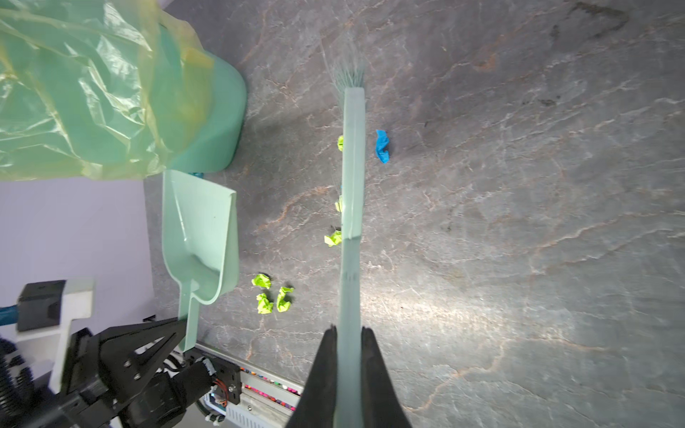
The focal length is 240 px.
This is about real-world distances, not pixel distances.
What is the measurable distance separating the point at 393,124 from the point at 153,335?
0.37 meters

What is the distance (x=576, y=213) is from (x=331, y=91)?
29.9cm

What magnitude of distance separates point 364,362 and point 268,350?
0.43 m

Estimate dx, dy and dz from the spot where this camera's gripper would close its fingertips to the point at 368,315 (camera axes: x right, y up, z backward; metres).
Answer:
(0.030, -0.088, -0.231)

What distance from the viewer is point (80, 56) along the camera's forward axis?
23.0 cm

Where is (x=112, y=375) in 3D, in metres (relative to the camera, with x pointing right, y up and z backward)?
(-0.247, -0.168, -0.253)

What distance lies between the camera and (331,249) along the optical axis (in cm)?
34.9

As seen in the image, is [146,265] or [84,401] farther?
[146,265]

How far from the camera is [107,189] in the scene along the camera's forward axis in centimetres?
62.9

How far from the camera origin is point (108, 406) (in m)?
0.24

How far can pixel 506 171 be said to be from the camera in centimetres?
24.0

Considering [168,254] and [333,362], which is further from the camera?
[168,254]

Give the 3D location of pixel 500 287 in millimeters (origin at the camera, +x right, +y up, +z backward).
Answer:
(159, -79, -248)

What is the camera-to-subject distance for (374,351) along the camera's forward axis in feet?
0.26

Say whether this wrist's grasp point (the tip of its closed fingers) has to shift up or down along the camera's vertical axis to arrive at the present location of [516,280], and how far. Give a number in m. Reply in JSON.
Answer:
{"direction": "down", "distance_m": 0.020}

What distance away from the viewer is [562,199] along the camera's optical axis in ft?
0.72

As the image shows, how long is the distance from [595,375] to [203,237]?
1.424 feet

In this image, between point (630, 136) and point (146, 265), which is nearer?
point (630, 136)

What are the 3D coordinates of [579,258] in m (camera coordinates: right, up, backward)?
(0.210, -0.044, -0.217)

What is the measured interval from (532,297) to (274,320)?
1.222ft

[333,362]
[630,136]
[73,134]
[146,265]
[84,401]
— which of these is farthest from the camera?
[146,265]

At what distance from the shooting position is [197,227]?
0.31 metres

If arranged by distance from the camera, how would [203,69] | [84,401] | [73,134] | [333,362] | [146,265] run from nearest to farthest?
[333,362] → [84,401] → [73,134] → [203,69] → [146,265]

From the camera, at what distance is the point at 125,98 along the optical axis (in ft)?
0.88

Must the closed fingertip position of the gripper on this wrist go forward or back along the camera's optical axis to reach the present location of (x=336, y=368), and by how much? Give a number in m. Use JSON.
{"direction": "back", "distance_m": 0.020}

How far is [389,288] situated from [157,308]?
66.9 centimetres

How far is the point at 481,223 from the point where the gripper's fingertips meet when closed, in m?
0.22
